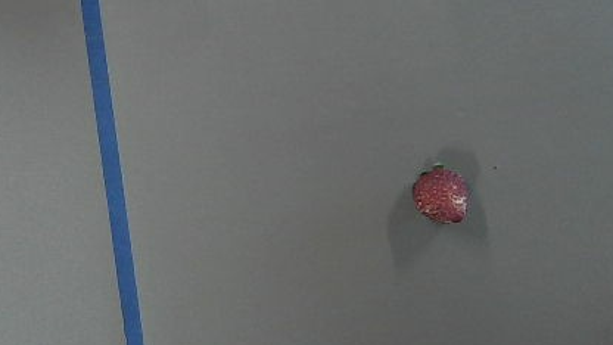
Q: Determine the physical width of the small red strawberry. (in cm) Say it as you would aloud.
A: Three centimetres
